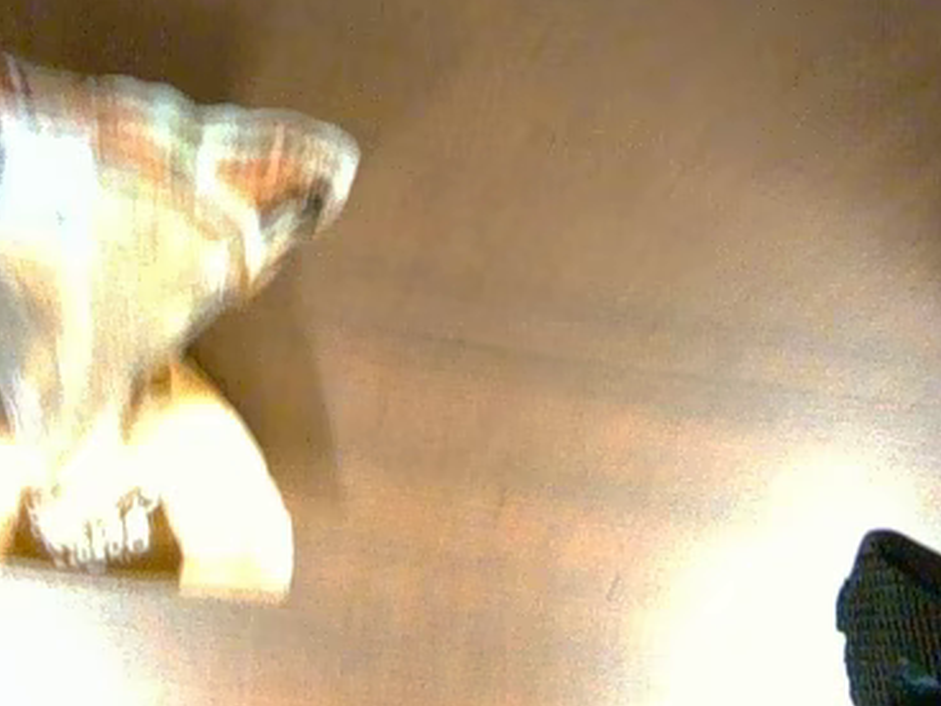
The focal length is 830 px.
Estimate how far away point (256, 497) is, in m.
0.327
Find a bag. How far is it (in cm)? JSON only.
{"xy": [106, 321], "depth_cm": 27.3}
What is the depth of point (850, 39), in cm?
30.7
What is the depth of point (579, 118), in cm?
31.6
